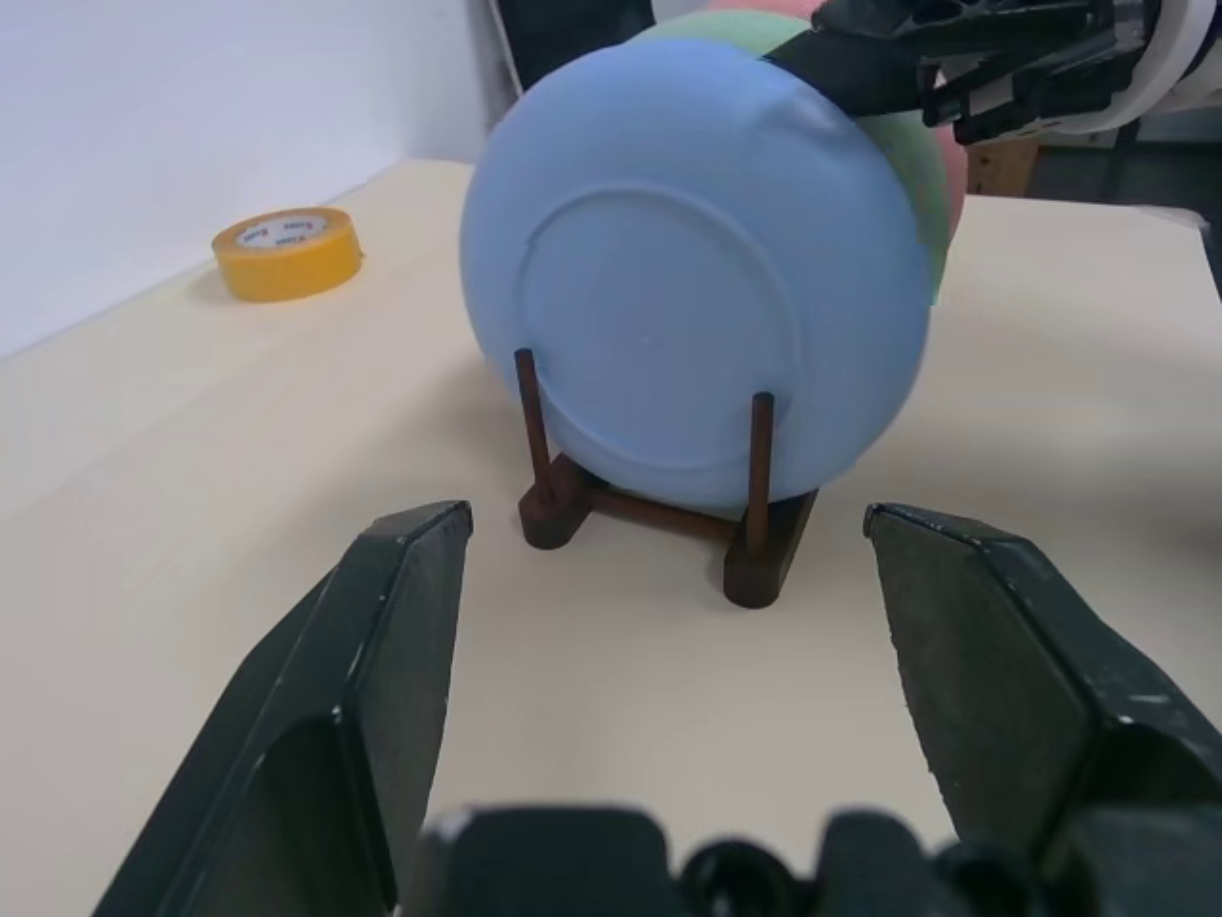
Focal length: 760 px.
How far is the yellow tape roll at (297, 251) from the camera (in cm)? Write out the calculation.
True size ≈ 9.9 cm
Edge pixels: (222, 271), (355, 237)
Size in the image = √((355 - 222)² + (271 - 237)²) = 137 px
Distance = focal length × true size / size in the image = 760 × 9.9 / 137 = 54.9 cm
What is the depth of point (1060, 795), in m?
0.063
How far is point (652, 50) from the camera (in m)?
0.217
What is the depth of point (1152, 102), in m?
0.206
